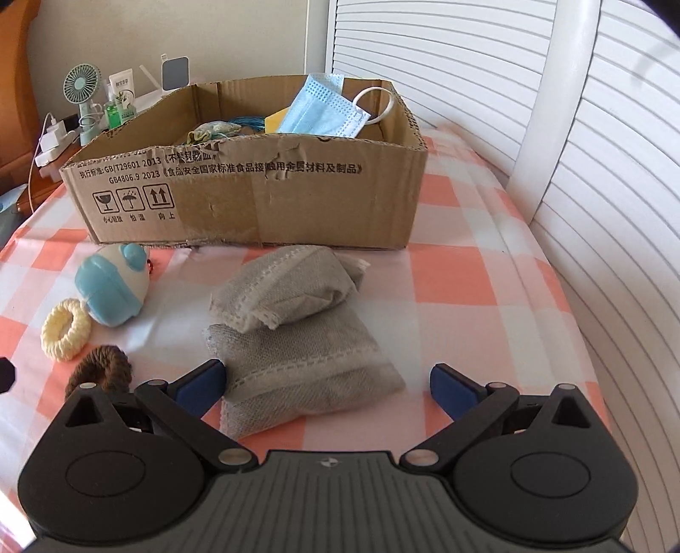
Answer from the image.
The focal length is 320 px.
**Question:** what depth is the spot at pixel column 230, row 354 at
(Unit: cm)
**Answer:** 13.7

**Question:** The spot at pixel column 389, row 425 further away than the cardboard box near column 298, row 203? Answer yes or no.
**Answer:** No.

**Question:** Would you say the spot at pixel column 459, row 164 or the spot at pixel column 548, row 206 is farther from the camera?
**Answer:** spot at pixel column 459, row 164

**Question:** distance camera the spot at pixel column 549, row 225
(Unit: cm)
**Answer:** 26.7

**Question:** distance camera the spot at pixel column 222, row 385
(Unit: cm)
**Answer:** 13.0

**Question:** Guess how far the spot at pixel column 440, row 415 is from the lens. (Unit: cm)
**Answer:** 13.5

